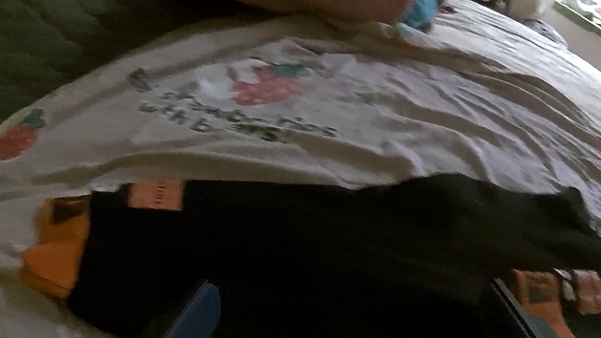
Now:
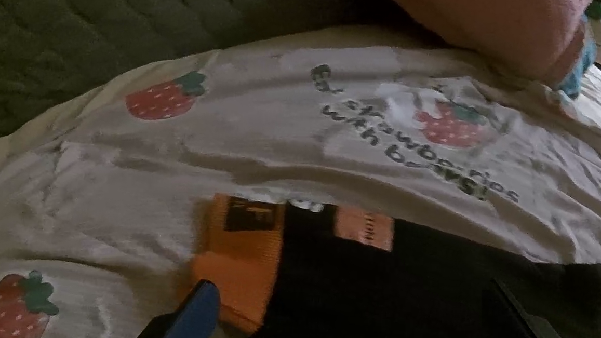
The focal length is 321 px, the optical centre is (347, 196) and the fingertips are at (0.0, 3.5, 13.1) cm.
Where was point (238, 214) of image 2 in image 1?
[60, 210]
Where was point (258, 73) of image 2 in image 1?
[84, 94]
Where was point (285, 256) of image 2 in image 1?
[90, 233]
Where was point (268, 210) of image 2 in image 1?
[78, 200]
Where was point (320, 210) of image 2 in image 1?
[117, 189]
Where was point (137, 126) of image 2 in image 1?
[2, 167]
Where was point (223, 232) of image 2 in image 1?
[50, 227]
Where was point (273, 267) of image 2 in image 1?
[81, 243]
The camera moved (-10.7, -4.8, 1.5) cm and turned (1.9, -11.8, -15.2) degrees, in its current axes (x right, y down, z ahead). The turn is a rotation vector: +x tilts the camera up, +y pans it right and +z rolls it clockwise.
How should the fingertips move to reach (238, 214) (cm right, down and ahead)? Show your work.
Match in image 1: (60, 210)
Lens distortion: too large to triangulate
Depth by eye ~ 19.8 cm
Right of the camera ~ -7.0 cm
Down from the camera ~ 1.2 cm
Offset = (right, down, depth) - fingertips = (-7.0, 1.2, 19.8) - (0.0, 3.5, 13.1) = (-7.0, -2.3, 6.7) cm
Between the fingers? no
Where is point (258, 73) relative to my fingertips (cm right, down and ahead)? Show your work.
Match in image 1: (84, 94)
Lens distortion: too large to triangulate
Depth by eye ~ 29.4 cm
Right of the camera ~ -8.8 cm
Down from the camera ~ -12.2 cm
Offset = (right, down, depth) - fingertips = (-8.8, -12.2, 29.4) - (0.0, 3.5, 13.1) = (-8.8, -15.7, 16.3) cm
Between the fingers? no
